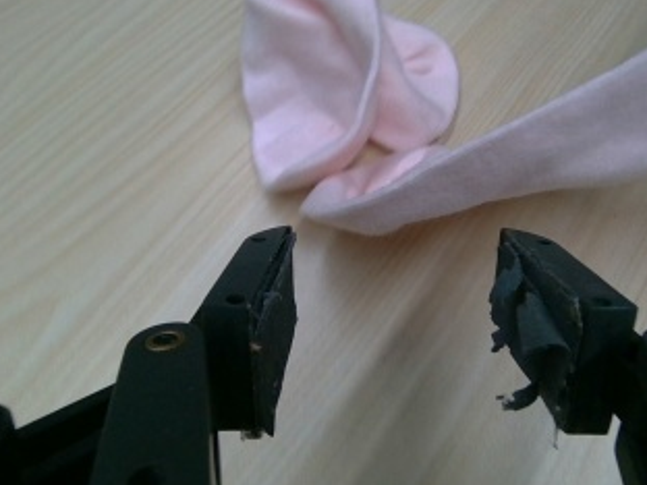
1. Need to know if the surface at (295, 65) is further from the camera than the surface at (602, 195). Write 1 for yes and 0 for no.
1
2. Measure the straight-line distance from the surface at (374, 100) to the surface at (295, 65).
4.2 centimetres
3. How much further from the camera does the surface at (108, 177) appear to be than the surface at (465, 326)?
5.0 centimetres
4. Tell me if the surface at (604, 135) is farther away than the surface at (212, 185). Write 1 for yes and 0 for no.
0
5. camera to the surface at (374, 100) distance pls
16.7 centimetres
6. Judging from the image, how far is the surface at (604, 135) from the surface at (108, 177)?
17.7 centimetres
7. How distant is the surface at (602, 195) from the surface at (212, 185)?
14.7 centimetres
